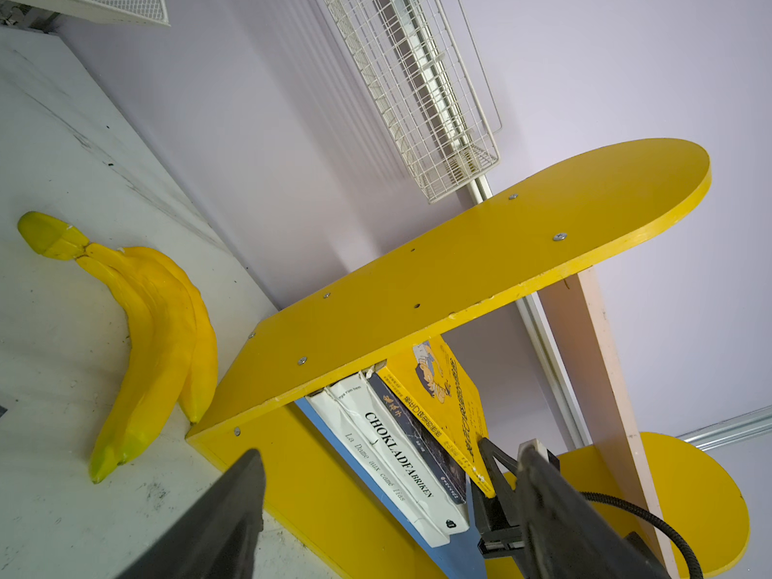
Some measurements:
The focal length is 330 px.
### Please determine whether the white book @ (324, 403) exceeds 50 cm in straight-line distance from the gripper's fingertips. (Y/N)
N

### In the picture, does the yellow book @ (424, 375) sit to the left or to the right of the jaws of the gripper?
Right

